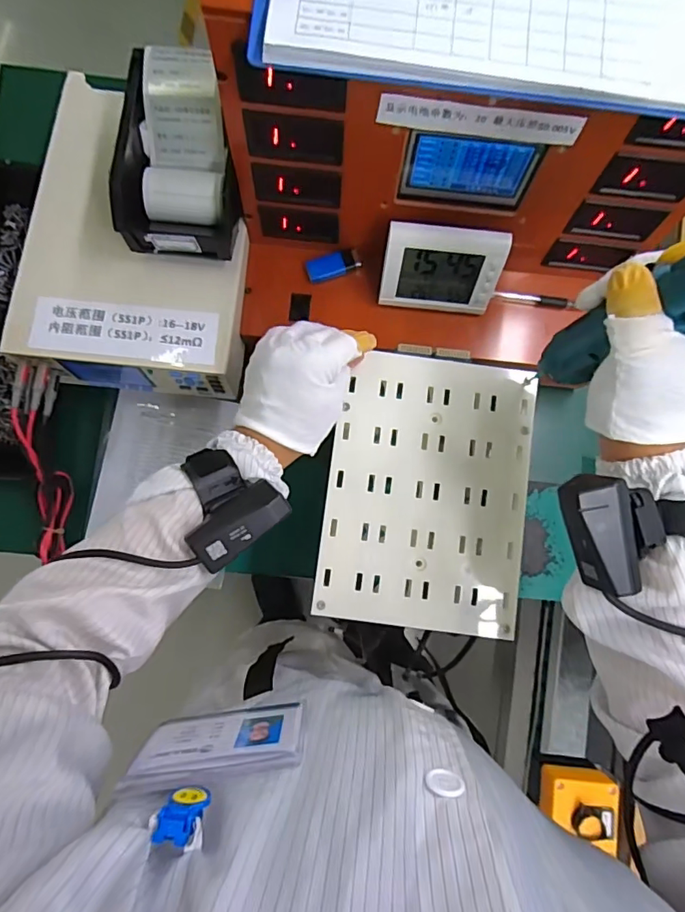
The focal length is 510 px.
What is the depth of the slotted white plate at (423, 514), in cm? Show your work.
Opposite edges: (444, 358), (409, 629)
Real size ≈ 23.9 cm
Size in pixels = √((444 − 409)² + (629 − 358)²) = 273 px
Depth = focal length × real size / size in pixels = 510 × 23.9 / 273 = 44.6 cm
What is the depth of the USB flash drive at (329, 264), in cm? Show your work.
Opposite edges: (305, 274), (358, 257)
Real size ≈ 5.8 cm
Size in pixels = √((358 − 305)² + (274 − 257)²) = 56 px
Depth = focal length × real size / size in pixels = 510 × 5.8 / 56 = 52.8 cm
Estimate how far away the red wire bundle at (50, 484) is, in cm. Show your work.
Opposite edges: (25, 359), (57, 557)
Real size ≈ 21.0 cm
Size in pixels = √((57 − 25)² + (557 − 359)²) = 201 px
Depth = focal length × real size / size in pixels = 510 × 21.0 / 201 = 53.3 cm
